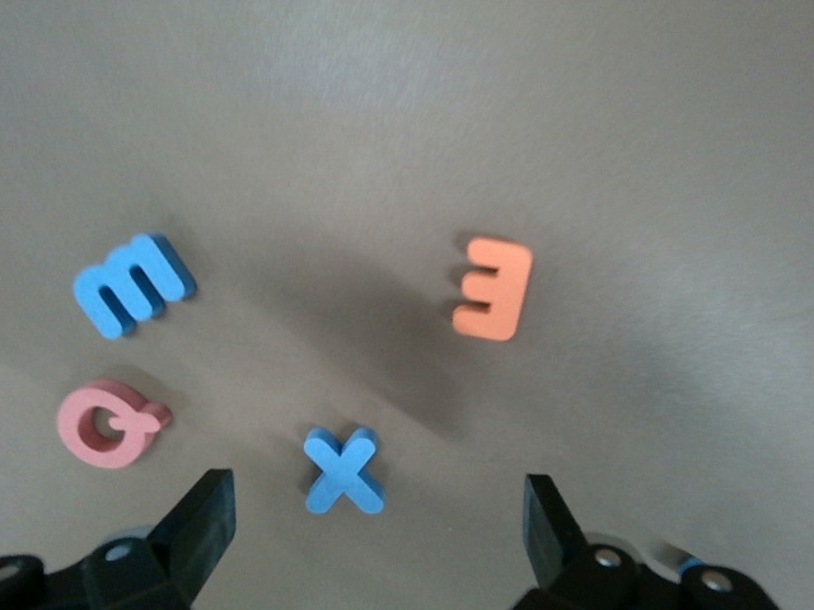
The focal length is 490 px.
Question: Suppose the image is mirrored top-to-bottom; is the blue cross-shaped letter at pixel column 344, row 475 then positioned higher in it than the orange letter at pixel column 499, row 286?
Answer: yes

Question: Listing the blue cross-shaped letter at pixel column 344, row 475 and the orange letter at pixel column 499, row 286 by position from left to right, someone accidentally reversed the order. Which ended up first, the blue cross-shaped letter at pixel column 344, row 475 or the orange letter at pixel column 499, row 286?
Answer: the orange letter

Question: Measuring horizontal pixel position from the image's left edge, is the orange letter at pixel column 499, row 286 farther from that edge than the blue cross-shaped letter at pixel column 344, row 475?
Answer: yes

